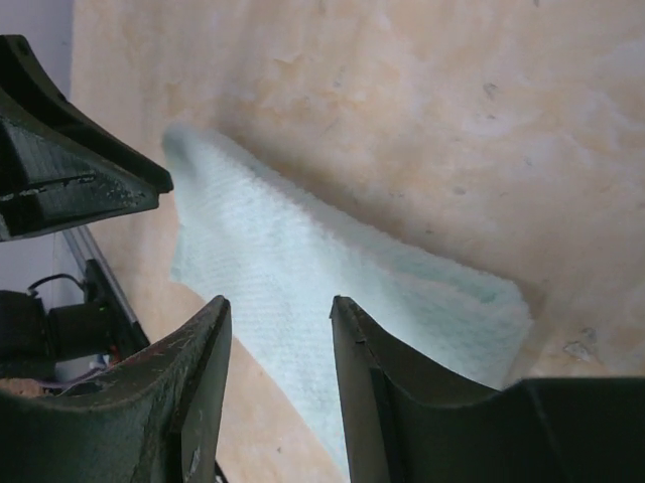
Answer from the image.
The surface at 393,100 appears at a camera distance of 7.6 in.
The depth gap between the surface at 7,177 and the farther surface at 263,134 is 1.9 in.
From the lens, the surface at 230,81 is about 11.2 in away.
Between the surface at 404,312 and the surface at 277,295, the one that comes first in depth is the surface at 404,312.
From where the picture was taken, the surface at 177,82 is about 13.4 in away.
